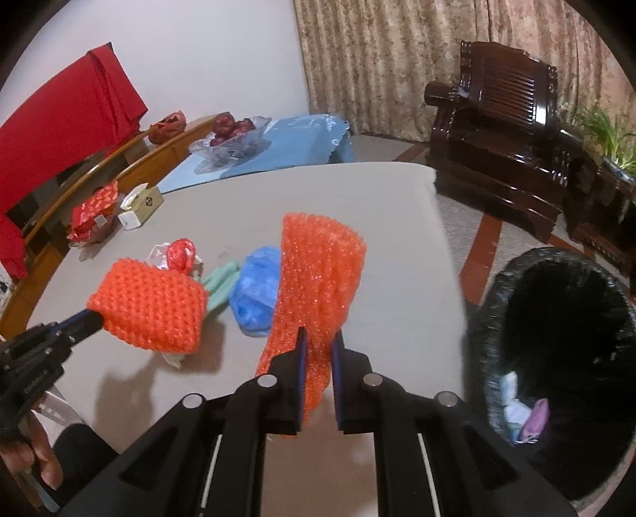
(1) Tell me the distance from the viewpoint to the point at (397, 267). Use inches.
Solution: 11 in
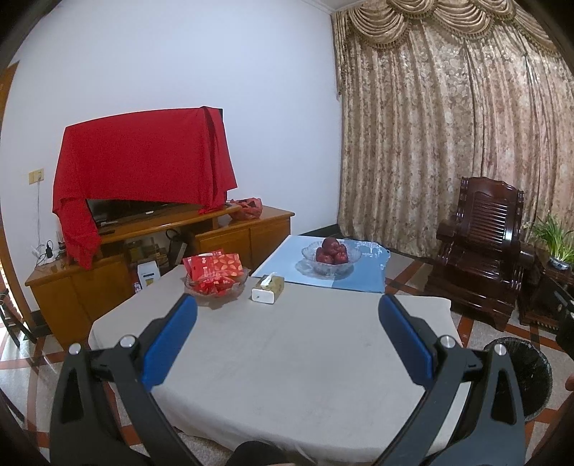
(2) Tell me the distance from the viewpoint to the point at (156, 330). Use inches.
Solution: 3 in
